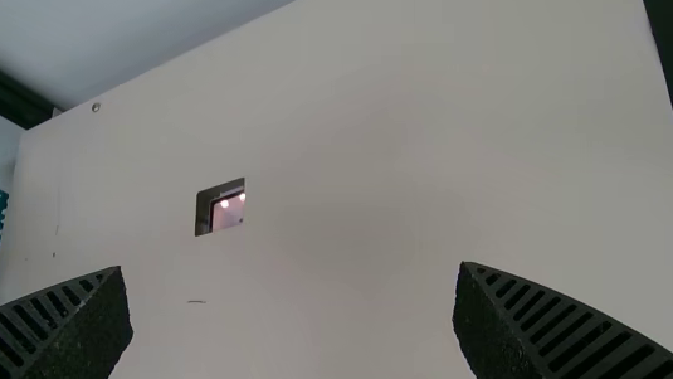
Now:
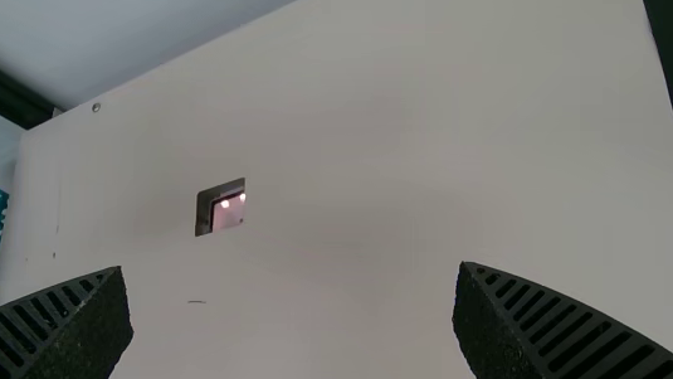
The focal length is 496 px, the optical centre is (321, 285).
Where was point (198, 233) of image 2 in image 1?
[197, 233]
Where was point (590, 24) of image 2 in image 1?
[590, 24]
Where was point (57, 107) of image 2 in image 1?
[56, 107]
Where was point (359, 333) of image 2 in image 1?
[358, 333]
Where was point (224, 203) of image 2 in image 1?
[223, 203]
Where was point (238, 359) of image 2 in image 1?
[237, 359]
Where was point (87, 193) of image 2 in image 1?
[86, 193]
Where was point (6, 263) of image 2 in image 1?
[6, 263]
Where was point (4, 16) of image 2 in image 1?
[3, 16]
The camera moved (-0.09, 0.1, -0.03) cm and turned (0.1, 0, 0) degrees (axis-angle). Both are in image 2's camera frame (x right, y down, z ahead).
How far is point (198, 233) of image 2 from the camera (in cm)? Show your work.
Same point in image 1: (197, 233)
Lens distortion: small
With the camera's turn undone = (197, 233) rotated by (-0.1, 0, 0) degrees = (197, 234)
Parallax in x = 197 - 198 = -1 px, too small to triangulate
Depth ≈ 50.5 cm
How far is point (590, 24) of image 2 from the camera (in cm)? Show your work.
Same point in image 1: (590, 24)
Lens distortion: small
With the camera's turn undone = (590, 24) rotated by (-0.1, 0, 0) degrees = (590, 25)
Parallax in y = 25 - 24 = 1 px, too small to triangulate
Depth ≈ 36.8 cm
